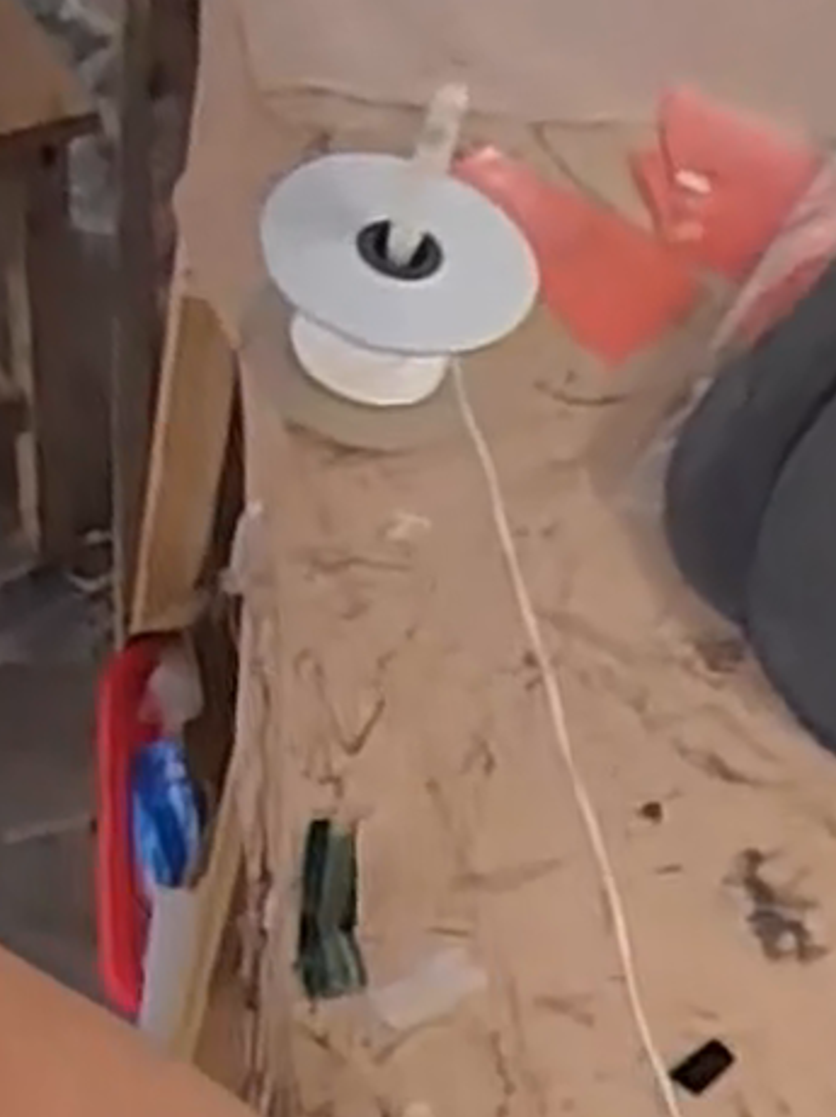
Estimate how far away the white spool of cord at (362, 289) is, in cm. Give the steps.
Endpoints: (263, 259), (536, 261)
Actual span ~ 9.4 cm
Span in the image = sqrt((536 - 263)**2 + (261 - 259)**2) = 273 px
Focal length ~ 1880 px
Depth = focal length * actual span / span in the image = 1880 * 9.4 / 273 = 64.7 cm
